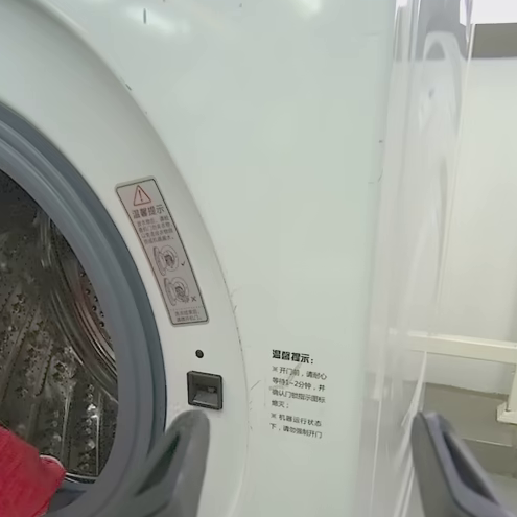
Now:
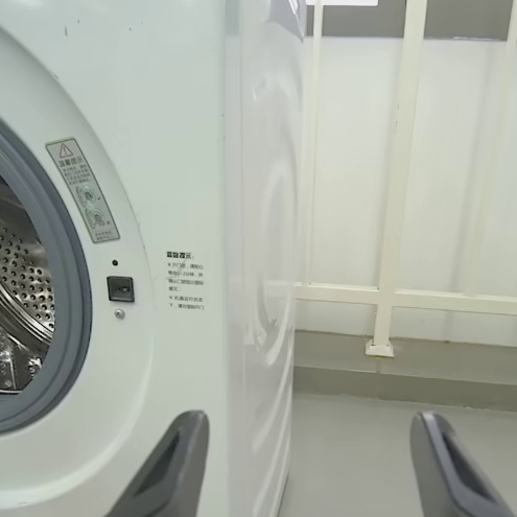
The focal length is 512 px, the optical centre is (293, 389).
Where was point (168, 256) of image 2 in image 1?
[274, 356]
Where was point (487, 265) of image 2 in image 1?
out of view
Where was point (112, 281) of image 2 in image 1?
[194, 378]
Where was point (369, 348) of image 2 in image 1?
[502, 413]
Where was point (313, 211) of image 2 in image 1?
[444, 253]
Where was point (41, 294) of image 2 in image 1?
hidden
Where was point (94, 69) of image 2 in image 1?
[186, 78]
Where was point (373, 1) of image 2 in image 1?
out of view
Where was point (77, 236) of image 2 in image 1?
[152, 314]
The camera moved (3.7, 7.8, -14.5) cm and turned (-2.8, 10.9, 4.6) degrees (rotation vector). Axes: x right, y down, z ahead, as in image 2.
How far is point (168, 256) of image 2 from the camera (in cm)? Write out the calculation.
In image 1: (274, 356)
Lens distortion: small
Without the rotation = (274, 356) rotated by (2.8, -10.9, -4.6) degrees = (171, 335)
Disparity in y = 335 - 256 = 79 px
Pixels from centre = 335 - 389 = -54 px
Depth = (focal length · move down - pixels from centre · move ahead) / disparity = (512 · 7.8 - (-54) · (-14.5)) / 79 = (3993.6 - 783) / 79 = 3210.6 / 79 = 40.6 cm
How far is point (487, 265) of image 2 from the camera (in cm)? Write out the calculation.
In image 1: out of view, so can't triangulate
Estimated depth ≈ 134.3 cm
